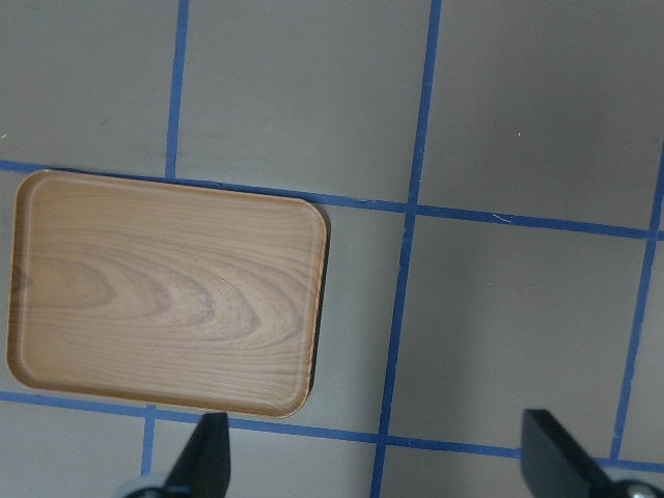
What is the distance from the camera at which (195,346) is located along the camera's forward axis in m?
0.491

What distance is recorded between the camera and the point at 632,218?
47.9 centimetres

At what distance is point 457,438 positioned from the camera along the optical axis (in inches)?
19.68

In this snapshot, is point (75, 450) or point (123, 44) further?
point (75, 450)

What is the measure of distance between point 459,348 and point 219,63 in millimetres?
367

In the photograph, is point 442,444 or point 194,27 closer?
point 194,27

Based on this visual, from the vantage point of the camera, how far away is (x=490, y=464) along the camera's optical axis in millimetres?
502

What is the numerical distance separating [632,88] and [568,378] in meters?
0.292

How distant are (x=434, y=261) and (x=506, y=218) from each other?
0.273 ft

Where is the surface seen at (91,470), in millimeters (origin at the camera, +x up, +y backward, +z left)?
(-232, -507, 260)

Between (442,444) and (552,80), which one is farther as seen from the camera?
(442,444)

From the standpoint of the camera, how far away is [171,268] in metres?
0.485

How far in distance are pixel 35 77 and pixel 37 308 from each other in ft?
0.750

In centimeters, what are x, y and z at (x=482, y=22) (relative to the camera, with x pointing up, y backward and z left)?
(21.7, -46.4, -13.7)

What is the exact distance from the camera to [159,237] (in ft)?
1.582

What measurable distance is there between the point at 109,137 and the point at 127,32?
0.102 meters

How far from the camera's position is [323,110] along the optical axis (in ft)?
1.553

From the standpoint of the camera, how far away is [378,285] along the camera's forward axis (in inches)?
19.17

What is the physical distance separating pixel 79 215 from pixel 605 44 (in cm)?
53.8

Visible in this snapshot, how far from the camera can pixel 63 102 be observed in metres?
0.474

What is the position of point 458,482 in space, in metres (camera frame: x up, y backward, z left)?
(-0.243, -0.504, -0.123)
